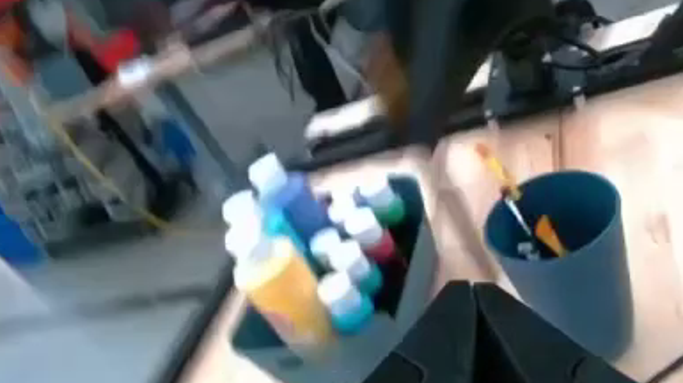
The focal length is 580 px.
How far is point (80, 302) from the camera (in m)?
2.790
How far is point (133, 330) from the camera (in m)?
2.397
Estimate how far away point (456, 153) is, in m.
0.716
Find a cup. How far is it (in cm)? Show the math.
Position in the image: (565, 265)
Edge pixels: (507, 274), (625, 260)
Size in the image = sqrt((625 - 507)^2 + (274 - 260)^2) = 119 px
True size: about 7.3 cm
Distance = focal length * true size / size in the image = 580 * 7.3 / 119 = 35.6 cm
